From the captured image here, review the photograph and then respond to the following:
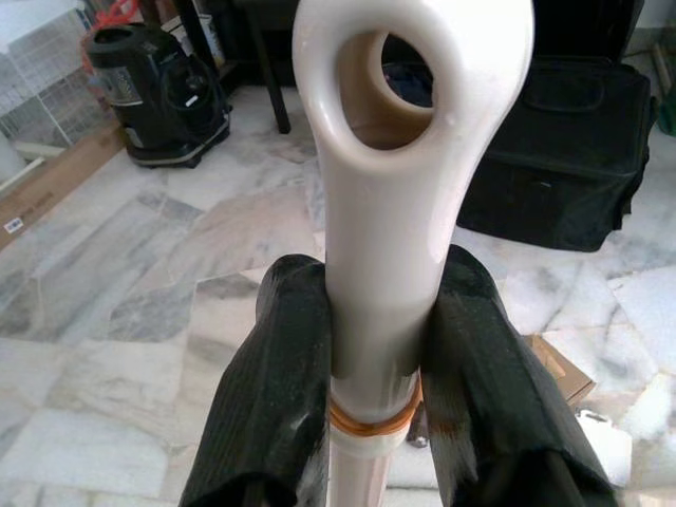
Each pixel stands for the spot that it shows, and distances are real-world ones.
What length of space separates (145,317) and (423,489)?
27.08 inches

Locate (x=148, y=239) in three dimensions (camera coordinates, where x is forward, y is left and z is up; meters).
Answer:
(1.156, 0.513, 0.031)

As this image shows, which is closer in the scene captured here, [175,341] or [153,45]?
[175,341]

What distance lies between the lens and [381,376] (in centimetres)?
8.7

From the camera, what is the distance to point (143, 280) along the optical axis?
1.06 metres

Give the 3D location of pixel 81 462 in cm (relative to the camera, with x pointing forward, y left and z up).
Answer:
(79.1, 47.4, -38.9)

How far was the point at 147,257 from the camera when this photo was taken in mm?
1110

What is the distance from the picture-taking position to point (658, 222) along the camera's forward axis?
37.59 inches

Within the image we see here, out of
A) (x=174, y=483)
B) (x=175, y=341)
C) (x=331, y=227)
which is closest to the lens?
(x=331, y=227)

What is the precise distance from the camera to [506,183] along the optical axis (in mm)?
875

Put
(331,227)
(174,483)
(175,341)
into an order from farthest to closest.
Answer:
(175,341) > (174,483) > (331,227)

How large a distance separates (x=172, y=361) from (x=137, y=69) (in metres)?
0.80

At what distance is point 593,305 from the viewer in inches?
33.28

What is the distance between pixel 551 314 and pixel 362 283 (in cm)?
88.8

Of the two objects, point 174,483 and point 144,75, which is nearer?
point 174,483

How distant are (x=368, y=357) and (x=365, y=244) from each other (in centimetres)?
2.5

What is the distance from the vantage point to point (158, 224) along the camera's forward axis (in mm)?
1191

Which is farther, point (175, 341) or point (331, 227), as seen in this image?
point (175, 341)

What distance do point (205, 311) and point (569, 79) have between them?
1001 millimetres

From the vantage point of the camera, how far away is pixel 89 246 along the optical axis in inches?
46.12

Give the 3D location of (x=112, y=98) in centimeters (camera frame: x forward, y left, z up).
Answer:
(124.9, 65.8, 44.1)

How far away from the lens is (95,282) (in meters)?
1.08

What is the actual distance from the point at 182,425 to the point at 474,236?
0.73 metres
